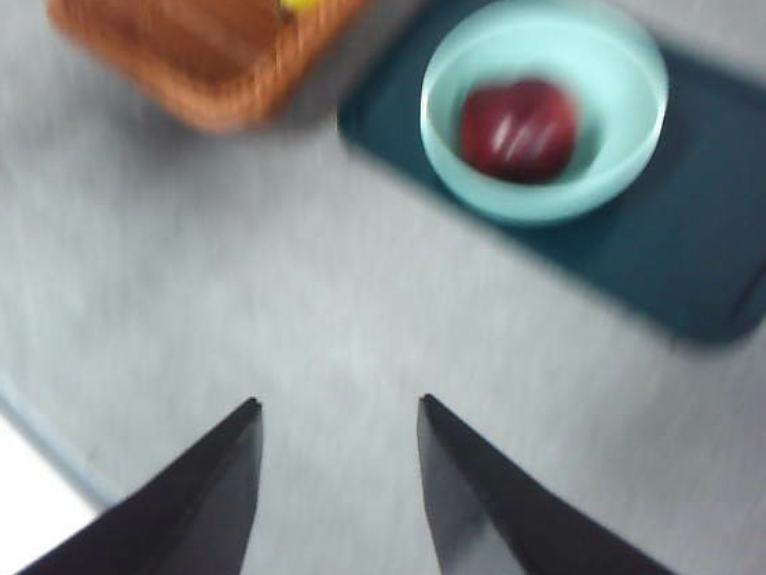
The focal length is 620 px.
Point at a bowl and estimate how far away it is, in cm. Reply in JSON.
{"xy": [568, 40], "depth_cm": 33.8}
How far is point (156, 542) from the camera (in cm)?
7.4
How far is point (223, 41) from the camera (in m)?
0.44
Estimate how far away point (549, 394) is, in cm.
32.5
